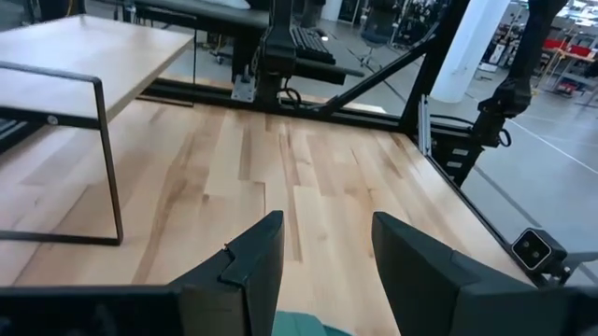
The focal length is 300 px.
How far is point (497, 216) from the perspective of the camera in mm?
2124

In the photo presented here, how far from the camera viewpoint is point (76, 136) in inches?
19.01

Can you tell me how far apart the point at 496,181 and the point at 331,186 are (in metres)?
2.582

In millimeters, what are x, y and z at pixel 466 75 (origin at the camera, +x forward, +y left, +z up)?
(3701, -2034, 1180)

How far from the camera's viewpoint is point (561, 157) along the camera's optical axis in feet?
10.877

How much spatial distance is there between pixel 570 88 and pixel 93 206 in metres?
6.130

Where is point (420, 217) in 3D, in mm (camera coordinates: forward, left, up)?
(492, -194, -77)

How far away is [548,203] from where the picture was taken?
239.2 centimetres

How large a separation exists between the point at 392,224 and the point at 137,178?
0.428 metres

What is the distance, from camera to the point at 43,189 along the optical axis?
37.8 cm

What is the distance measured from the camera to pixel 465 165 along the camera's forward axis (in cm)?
84.9

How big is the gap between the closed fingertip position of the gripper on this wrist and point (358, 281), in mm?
278

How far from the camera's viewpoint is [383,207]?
496mm

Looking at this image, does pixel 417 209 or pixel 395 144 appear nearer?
pixel 417 209

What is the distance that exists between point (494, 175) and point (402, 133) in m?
2.326

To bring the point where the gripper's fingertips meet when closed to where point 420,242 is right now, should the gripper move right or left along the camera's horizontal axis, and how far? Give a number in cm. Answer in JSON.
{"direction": "right", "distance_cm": 2.1}

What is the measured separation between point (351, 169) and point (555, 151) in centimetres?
400.3

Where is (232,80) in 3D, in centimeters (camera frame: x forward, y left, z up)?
(87.1, 20.0, 26.0)

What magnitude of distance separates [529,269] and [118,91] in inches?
22.34

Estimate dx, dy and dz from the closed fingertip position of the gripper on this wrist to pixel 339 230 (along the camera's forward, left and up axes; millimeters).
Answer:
(318, -43, -65)

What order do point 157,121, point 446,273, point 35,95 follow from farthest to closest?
point 157,121, point 35,95, point 446,273

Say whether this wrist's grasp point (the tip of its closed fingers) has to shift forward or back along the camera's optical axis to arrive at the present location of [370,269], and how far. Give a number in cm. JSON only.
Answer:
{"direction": "forward", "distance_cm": 26.9}

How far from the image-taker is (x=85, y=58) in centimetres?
37.2

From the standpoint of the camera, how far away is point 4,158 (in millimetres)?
408

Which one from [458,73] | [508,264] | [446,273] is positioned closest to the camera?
[446,273]

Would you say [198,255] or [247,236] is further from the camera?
[198,255]

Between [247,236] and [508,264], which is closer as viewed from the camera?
[247,236]
